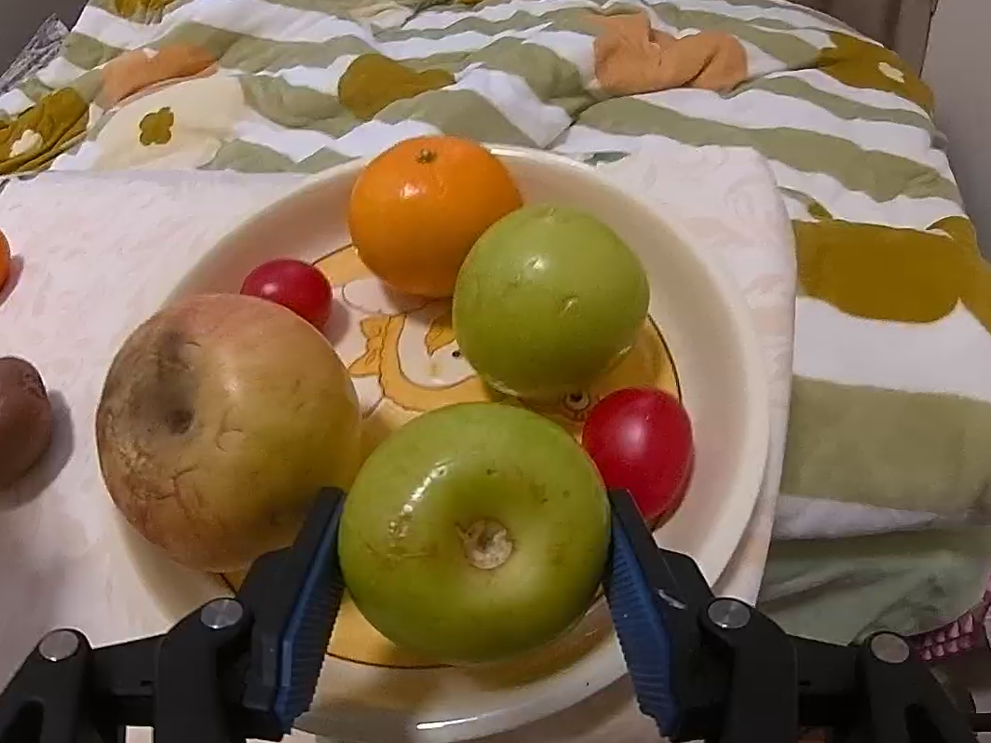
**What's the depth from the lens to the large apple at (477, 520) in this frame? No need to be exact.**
Approximately 9 centimetres.

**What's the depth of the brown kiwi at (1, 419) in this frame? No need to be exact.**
Approximately 16 centimetres.

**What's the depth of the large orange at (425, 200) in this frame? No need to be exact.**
Approximately 17 centimetres.

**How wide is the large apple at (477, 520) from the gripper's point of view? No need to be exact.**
I'd say 5 centimetres.

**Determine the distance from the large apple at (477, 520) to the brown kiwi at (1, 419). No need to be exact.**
I get 20 centimetres.

